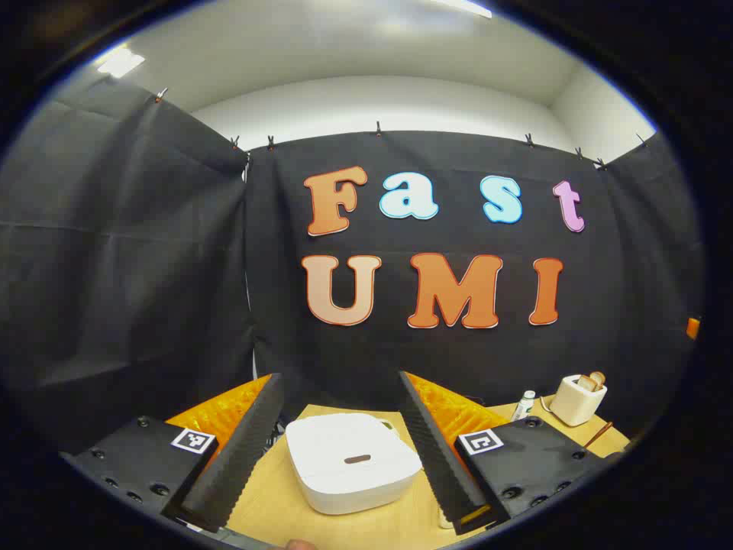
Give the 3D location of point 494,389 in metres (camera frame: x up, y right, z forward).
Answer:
(-0.555, 0.575, 0.852)

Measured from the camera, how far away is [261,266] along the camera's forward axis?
1.042m

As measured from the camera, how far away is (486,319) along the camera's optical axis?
877mm

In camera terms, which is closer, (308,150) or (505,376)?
(505,376)

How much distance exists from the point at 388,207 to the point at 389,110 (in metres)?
0.718

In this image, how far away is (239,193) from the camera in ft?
3.269

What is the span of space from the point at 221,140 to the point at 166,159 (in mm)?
358

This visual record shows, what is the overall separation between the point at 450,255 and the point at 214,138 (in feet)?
3.790

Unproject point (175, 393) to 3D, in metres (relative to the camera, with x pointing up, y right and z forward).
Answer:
(-0.468, -0.642, 0.549)

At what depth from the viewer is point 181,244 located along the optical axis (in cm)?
66.8

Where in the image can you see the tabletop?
[278, 508]

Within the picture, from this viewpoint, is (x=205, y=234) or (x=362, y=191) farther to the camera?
(x=362, y=191)

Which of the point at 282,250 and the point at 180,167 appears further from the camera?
the point at 282,250

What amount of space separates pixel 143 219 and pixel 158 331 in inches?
16.13

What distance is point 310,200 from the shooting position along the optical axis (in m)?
1.017

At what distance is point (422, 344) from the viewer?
0.919m

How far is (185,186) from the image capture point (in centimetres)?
66.0

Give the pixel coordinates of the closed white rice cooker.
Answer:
(352,462)

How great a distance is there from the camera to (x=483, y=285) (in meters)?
0.883
